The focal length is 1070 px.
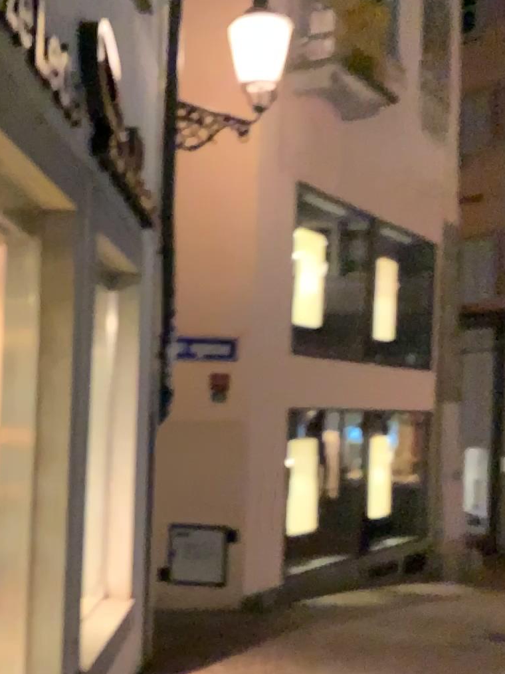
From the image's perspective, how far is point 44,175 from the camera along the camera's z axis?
3416 millimetres

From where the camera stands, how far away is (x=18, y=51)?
2845mm

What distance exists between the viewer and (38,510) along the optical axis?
4.16 meters

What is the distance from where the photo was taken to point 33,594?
4209 mm

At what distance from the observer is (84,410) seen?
13.6 feet

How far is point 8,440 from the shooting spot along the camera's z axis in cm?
407

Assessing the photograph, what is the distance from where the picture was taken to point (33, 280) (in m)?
4.03

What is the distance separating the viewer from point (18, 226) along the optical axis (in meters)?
4.01
